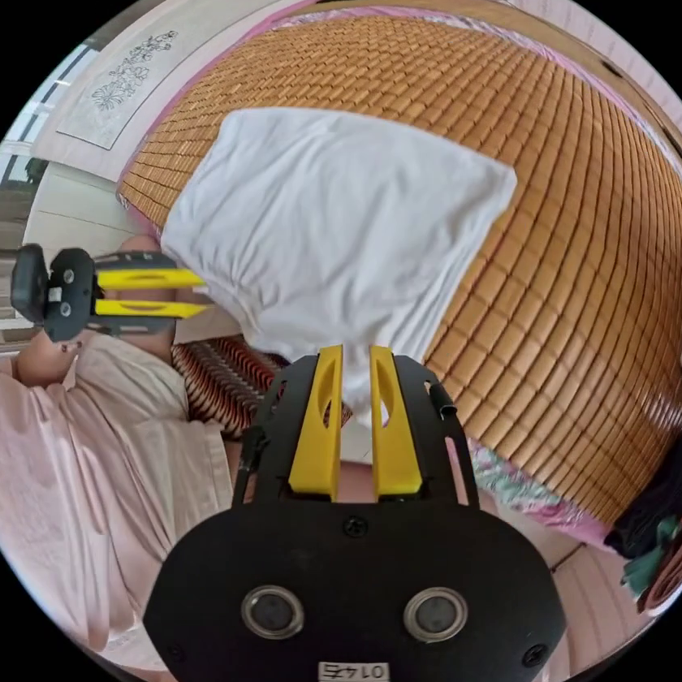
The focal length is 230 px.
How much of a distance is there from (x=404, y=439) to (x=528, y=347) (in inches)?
8.56

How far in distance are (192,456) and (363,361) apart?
258 millimetres

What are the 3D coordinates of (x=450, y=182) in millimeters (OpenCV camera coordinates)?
(119, -179, 201)

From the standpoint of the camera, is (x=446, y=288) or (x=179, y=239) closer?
(x=446, y=288)

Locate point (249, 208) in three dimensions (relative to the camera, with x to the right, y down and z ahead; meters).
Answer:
(-0.131, -0.187, 0.280)

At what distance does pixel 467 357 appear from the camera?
0.704 feet

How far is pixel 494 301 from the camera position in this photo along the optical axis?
203 mm

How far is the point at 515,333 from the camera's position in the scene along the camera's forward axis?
0.196 meters

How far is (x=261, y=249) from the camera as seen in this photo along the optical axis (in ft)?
0.909

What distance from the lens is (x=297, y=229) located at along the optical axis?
0.855ft

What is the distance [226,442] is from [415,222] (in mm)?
376

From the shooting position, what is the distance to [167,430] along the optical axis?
0.250m

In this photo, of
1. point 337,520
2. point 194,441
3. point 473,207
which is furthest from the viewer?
point 194,441

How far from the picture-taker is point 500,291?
0.656 feet

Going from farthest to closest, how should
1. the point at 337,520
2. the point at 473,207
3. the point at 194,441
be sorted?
the point at 194,441 → the point at 473,207 → the point at 337,520

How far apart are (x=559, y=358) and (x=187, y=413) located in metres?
0.525

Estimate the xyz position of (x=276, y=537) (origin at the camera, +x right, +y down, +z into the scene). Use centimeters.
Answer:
(-1.6, 4.5, 4.0)

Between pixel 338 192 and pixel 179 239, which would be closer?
pixel 338 192

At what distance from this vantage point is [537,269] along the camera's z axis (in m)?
0.181

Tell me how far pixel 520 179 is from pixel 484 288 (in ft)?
0.497

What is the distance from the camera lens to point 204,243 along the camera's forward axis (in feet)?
1.010

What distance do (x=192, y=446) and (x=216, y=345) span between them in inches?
9.13

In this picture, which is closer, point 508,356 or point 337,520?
point 337,520
